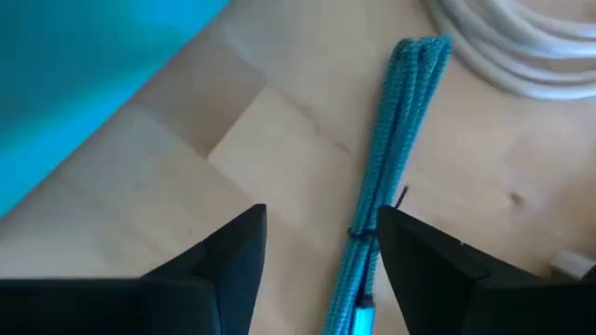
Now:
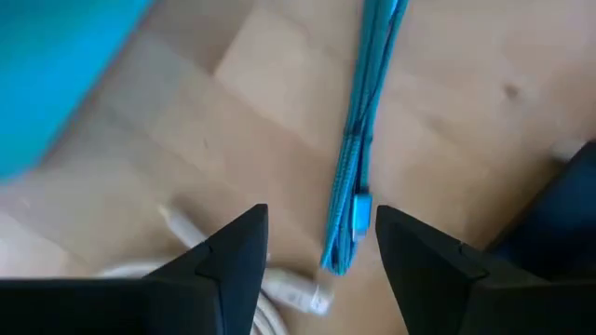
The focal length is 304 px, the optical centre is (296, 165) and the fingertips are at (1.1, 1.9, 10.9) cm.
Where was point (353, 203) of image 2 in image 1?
[355, 315]
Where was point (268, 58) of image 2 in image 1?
[271, 144]
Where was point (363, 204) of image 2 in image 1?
[366, 317]
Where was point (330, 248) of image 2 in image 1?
out of view
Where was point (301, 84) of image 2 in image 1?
[304, 177]
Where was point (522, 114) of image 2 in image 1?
[526, 222]
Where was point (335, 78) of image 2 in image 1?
[343, 175]
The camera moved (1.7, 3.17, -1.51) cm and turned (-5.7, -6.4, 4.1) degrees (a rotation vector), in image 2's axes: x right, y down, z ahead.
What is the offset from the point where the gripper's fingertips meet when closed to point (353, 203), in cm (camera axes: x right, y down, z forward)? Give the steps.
Same point in image 1: (355, 315)
Lens distortion: small
With the camera's turn undone = (355, 315) rotated by (5.7, 6.4, -4.1) degrees = (397, 277)
Disparity in y = 277 - 203 = 74 px
Pixels from centre = 277 - 165 = 112 px
Depth = (focal length * move down - pixels from centre * move ahead) / disparity = (304 * 3.17 - 112 * (-1.51)) / 74 = (963.68 - (-169.12)) / 74 = 1132.8 / 74 = 15.3 cm
Right of the camera = (x - centre x) * depth / focal length = (353 - 296) * 15.3 / 304 = 2.9 cm
Down from the camera = (y - centre y) * depth / focal length = (203 - 165) * 15.3 / 304 = 1.9 cm
From the fingertips = (right, down, depth) - fingertips = (2.9, 1.9, 15.3) - (1.1, 1.9, 10.9) = (1.8, 0.0, 4.4) cm
Would closing now pinch that exact spot? no
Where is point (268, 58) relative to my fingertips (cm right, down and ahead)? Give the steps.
Same point in image 1: (271, 144)
Lens distortion: small
With the camera's turn undone = (271, 144) rotated by (5.7, 6.4, -4.1) degrees = (302, 114)
Disparity in y = 114 - 58 = 56 px
Pixels from centre = 114 - 165 = -51 px
Depth = (focal length * move down - pixels from centre * move ahead) / disparity = (304 * 3.17 - (-51) * (-1.51)) / 56 = (963.68 - 77.01) / 56 = 886.67 / 56 = 15.8 cm
Right of the camera = (x - centre x) * depth / focal length = (268 - 296) * 15.8 / 304 = -1.5 cm
Down from the camera = (y - centre y) * depth / focal length = (58 - 165) * 15.8 / 304 = -5.6 cm
From the fingertips = (right, down, depth) - fingertips = (-1.5, -5.6, 15.8) - (1.1, 1.9, 10.9) = (-2.6, -7.5, 4.9) cm
Would closing now pinch that exact spot? no
